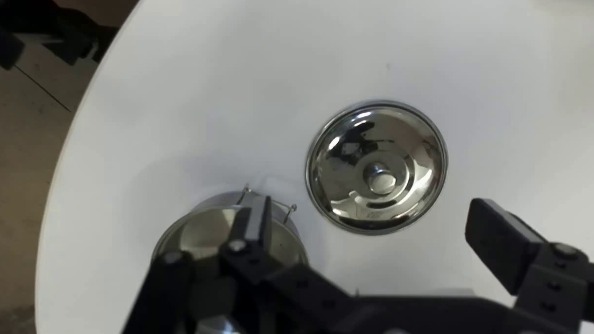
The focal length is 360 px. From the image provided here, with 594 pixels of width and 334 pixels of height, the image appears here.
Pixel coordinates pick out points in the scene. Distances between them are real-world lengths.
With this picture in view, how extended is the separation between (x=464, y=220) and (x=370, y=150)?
0.089 metres

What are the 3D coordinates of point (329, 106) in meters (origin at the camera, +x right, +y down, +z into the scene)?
(0.021, -0.040, 0.236)

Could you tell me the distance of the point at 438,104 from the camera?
0.234m

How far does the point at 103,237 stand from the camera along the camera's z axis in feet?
0.879

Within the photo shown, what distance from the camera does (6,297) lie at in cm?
128.4

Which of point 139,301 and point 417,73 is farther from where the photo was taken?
point 417,73

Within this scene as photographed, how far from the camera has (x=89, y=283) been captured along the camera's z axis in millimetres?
281

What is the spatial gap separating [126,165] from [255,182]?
9.0 cm

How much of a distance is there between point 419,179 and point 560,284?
158 millimetres

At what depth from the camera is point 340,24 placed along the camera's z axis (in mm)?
220

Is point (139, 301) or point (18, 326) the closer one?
point (139, 301)

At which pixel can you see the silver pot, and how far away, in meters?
(197, 232), 0.244 meters

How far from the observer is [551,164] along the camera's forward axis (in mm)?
246

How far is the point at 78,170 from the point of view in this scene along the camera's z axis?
253 millimetres

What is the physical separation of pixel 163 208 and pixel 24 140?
44.15 inches

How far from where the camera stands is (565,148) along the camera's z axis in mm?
242

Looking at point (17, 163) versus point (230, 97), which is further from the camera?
point (17, 163)

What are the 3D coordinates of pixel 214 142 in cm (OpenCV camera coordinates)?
(-5.6, -1.7, 24.4)
